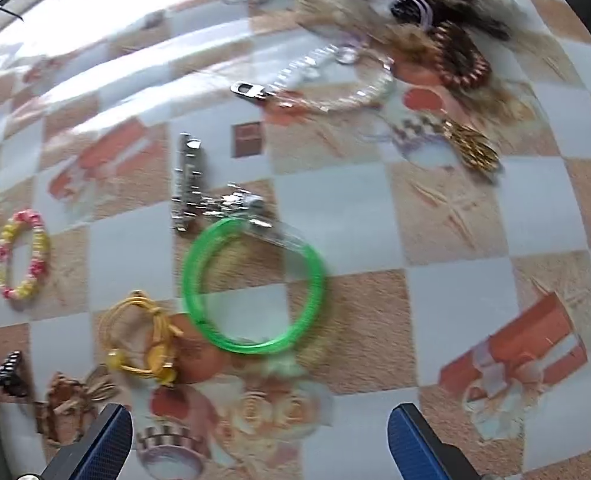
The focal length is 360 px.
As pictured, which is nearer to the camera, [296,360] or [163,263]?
[296,360]

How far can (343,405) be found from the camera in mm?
177

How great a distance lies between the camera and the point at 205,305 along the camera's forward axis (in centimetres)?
20.1

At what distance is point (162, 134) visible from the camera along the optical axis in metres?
0.238

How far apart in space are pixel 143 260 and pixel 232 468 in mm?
138

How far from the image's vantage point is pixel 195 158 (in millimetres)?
227

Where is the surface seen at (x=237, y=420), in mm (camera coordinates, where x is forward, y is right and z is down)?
(182, -31, 99)

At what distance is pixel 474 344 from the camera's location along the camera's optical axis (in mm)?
177

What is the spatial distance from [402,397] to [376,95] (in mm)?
183

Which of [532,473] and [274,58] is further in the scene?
[274,58]

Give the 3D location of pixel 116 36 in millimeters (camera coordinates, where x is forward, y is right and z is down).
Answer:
(277, -159, -204)

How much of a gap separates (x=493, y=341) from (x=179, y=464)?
0.197 meters

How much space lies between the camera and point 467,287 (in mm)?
185

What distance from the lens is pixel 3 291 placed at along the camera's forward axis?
0.727 feet

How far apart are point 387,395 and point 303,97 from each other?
0.189 metres

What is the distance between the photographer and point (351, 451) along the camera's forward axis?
0.555ft
